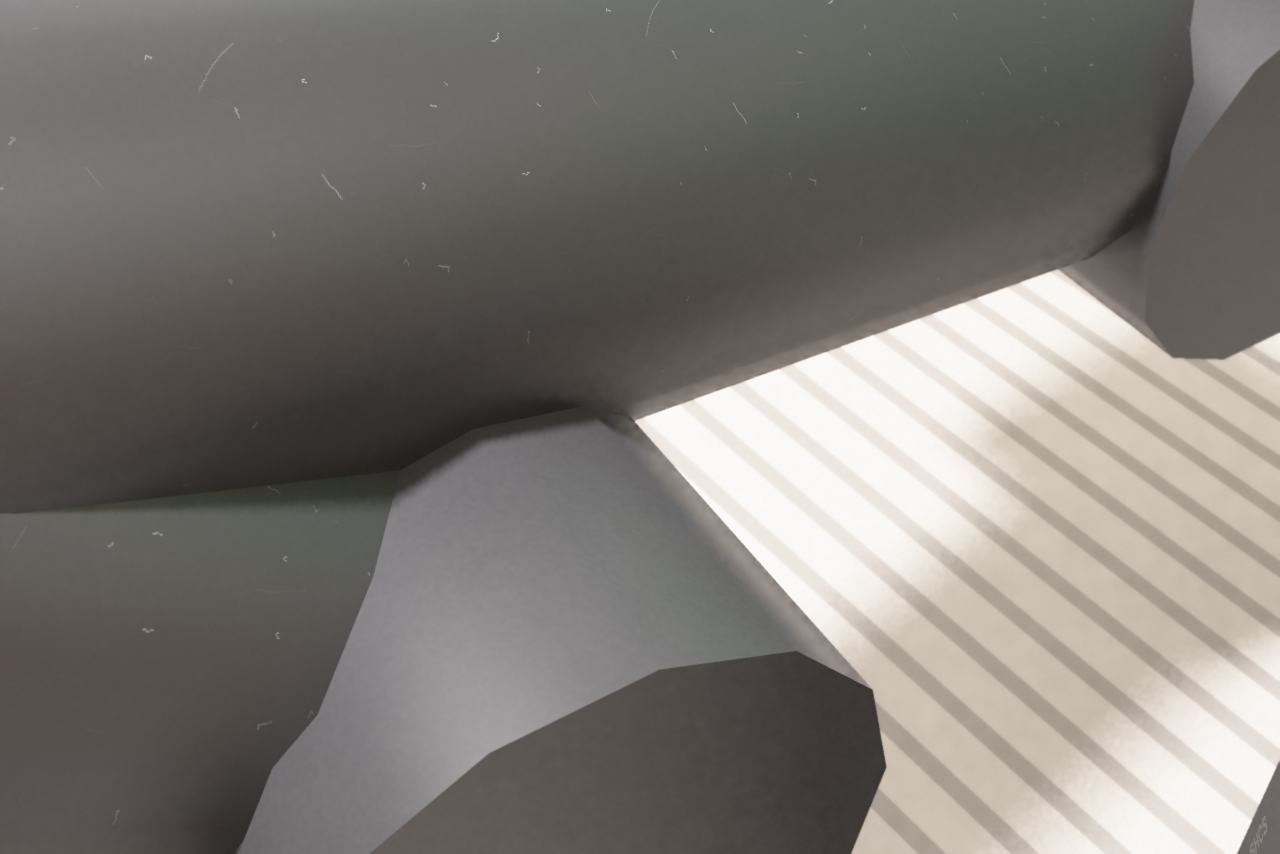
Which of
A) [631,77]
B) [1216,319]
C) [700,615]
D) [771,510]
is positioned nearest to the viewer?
[700,615]

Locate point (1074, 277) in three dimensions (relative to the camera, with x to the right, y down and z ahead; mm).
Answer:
(82, -28, 308)

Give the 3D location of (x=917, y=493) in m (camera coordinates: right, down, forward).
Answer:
(0.081, 0.019, 0.476)

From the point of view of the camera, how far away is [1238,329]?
1.000 ft

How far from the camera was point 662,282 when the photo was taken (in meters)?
0.179

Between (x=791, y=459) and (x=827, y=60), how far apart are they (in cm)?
29.3

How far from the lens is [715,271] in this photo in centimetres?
18.5

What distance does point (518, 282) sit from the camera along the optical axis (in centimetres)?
16.3

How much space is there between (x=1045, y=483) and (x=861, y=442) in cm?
5.5

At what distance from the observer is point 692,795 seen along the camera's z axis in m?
0.163

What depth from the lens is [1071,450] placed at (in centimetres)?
48.9

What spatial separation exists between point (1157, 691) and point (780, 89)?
0.923 feet

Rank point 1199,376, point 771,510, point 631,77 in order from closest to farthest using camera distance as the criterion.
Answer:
point 631,77 → point 771,510 → point 1199,376

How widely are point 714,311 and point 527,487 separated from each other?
0.037 meters

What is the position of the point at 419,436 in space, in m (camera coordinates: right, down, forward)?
(-0.022, 0.001, 0.162)

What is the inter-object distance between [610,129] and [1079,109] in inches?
3.75

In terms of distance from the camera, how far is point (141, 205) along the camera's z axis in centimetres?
13.4

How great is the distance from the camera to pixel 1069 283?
0.548 m

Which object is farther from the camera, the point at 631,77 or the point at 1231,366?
the point at 1231,366

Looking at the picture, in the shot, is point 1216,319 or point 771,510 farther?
point 771,510

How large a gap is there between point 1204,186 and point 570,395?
14.1cm

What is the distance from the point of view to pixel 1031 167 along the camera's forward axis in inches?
9.13

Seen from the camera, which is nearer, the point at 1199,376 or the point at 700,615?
the point at 700,615
